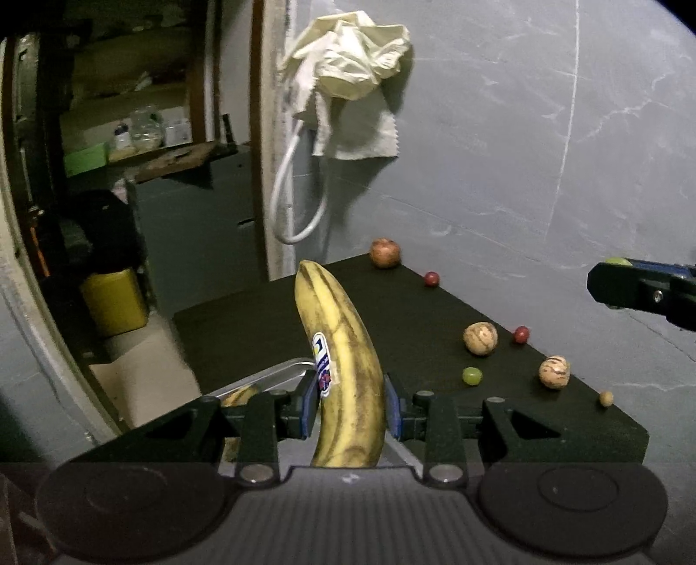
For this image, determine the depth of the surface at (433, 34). The camera is 421 millimeters from the surface at (433, 34).
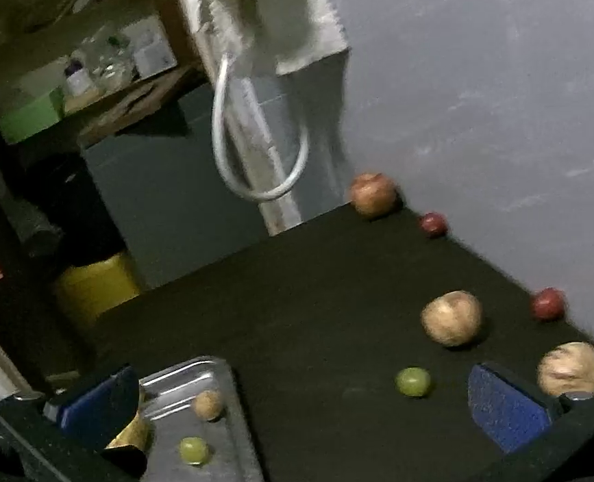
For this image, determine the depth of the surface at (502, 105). The camera is 415 millimeters from the surface at (502, 105).
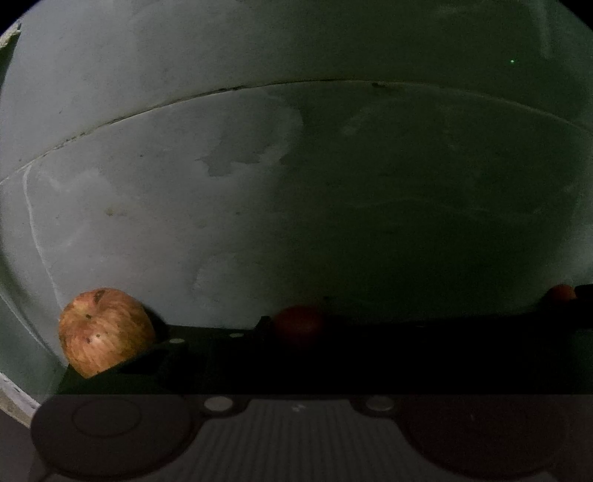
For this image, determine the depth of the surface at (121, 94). The camera is 94 millimeters from the surface at (121, 94).
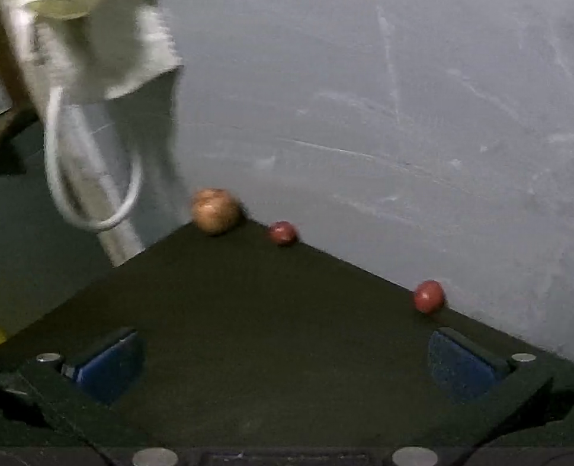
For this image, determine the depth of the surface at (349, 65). The camera is 345 millimeters from the surface at (349, 65).
